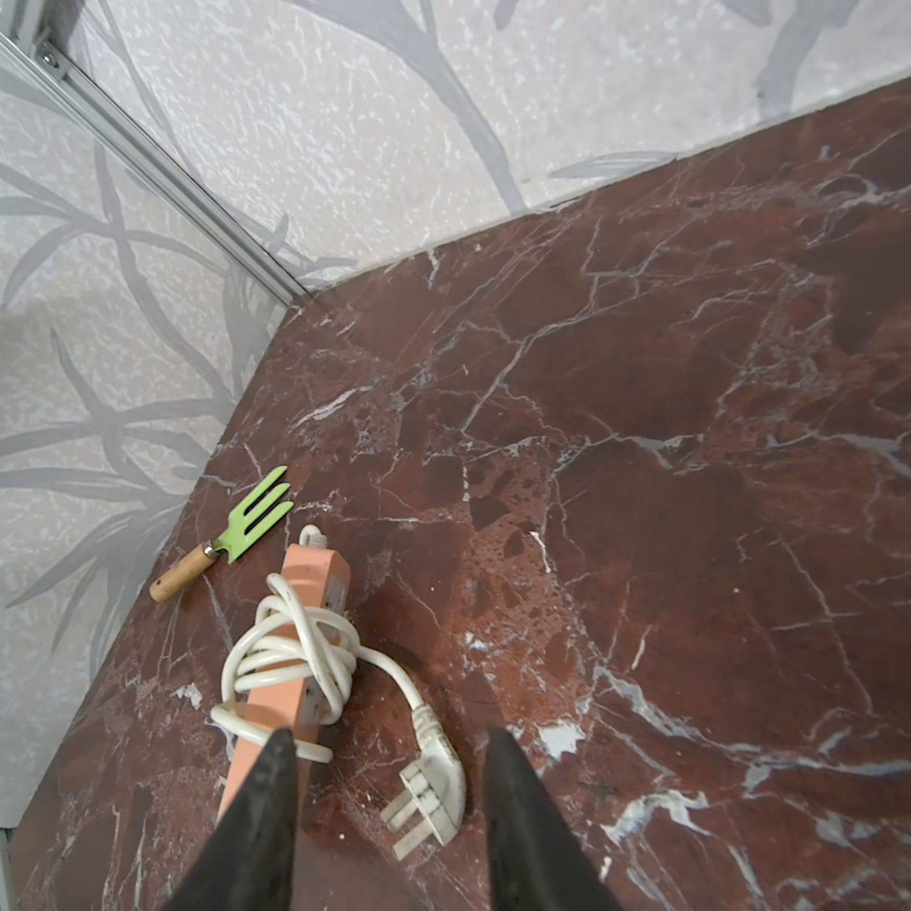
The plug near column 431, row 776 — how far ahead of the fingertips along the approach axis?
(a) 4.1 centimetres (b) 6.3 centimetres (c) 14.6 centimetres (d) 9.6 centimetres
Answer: d
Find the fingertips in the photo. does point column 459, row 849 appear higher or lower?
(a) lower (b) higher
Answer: a
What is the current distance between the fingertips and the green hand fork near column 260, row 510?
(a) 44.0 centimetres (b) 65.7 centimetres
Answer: a
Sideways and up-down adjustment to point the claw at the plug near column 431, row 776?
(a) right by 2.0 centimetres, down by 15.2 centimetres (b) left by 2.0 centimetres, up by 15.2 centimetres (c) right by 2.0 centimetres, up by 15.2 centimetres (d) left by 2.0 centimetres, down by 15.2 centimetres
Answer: a
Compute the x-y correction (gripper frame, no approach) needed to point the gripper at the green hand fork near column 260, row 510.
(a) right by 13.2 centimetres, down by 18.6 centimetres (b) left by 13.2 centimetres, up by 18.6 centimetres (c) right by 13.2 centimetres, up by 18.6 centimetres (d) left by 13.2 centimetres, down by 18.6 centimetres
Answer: d
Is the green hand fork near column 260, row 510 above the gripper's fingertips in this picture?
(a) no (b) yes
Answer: b
